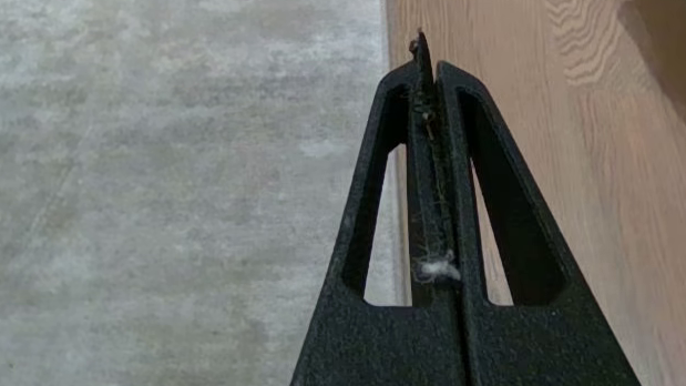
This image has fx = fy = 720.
Guess how far the spot at pixel <143, 277> is from the lens. (Unit: cm) Tell me briefly.
Answer:
About 88.7 centimeters from the camera.
Guess how far the spot at pixel <361, 37> is from the lens. (Unit: cm) Tell me briefly.
Answer:
About 112.3 centimeters from the camera.
Guess how far the spot at pixel <304, 3> is from the lens. (Unit: cm) Tell me briefly.
Answer:
About 117.4 centimeters from the camera.
Guess how far the spot at pixel <630, 112> is from the lens. (Unit: cm) Tell me briefly.
Answer:
About 102.2 centimeters from the camera.
